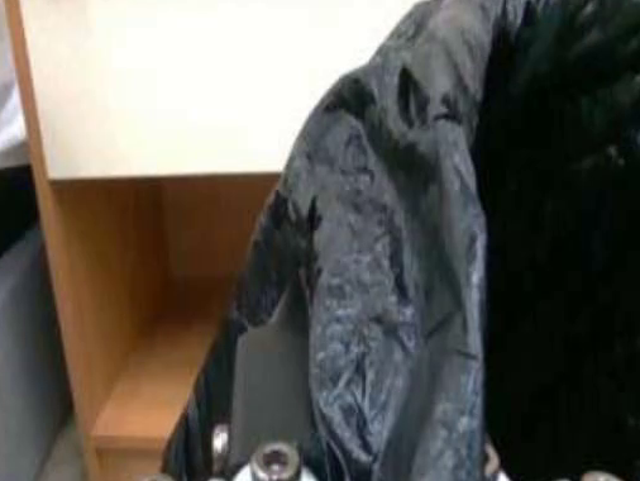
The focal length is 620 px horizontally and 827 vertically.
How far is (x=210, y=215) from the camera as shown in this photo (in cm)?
85.4

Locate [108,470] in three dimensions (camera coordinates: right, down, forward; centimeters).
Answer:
(-22.7, 18.4, 63.0)

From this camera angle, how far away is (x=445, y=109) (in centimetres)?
12.6

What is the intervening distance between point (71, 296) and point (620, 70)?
0.505m

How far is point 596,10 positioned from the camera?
0.164 m

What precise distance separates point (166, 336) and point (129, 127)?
29.7 centimetres

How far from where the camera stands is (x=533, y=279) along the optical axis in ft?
0.670

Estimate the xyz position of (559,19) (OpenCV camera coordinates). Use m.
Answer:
(0.059, -0.041, 0.161)

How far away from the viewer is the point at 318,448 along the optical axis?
0.100m

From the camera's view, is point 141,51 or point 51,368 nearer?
point 141,51

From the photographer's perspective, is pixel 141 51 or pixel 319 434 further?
pixel 141 51

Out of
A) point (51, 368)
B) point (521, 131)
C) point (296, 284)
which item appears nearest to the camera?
point (296, 284)

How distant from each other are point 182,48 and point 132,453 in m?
0.326

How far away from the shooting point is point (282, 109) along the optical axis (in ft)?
1.621

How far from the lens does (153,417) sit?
63.3 cm

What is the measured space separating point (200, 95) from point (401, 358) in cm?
41.7

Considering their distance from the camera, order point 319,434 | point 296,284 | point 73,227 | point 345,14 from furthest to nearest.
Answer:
point 73,227
point 345,14
point 296,284
point 319,434

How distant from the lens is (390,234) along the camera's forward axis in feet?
0.384

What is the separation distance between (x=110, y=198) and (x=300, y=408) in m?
0.596

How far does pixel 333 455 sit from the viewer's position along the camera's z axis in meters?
0.096

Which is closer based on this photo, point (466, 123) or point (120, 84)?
point (466, 123)

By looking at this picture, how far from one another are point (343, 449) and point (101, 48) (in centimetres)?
44.7

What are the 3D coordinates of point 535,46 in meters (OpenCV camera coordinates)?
(0.054, -0.036, 0.162)
